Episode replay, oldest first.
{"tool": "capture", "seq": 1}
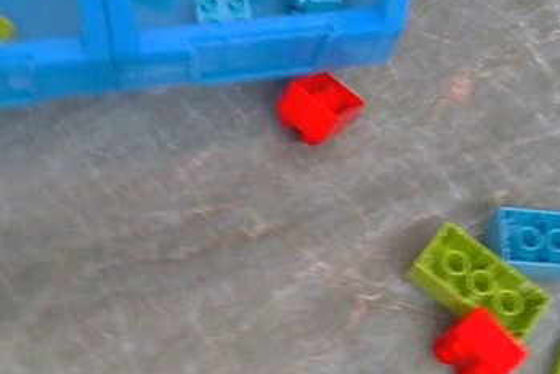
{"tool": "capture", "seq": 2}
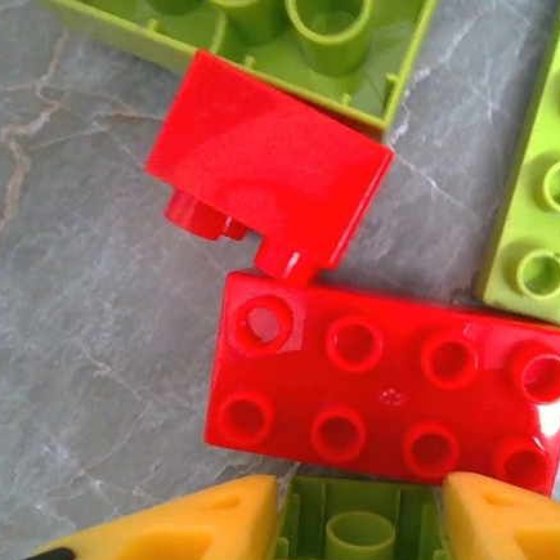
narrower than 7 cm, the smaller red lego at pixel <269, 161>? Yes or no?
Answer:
Yes
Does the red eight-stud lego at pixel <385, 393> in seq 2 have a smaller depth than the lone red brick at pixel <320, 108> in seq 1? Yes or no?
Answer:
Yes
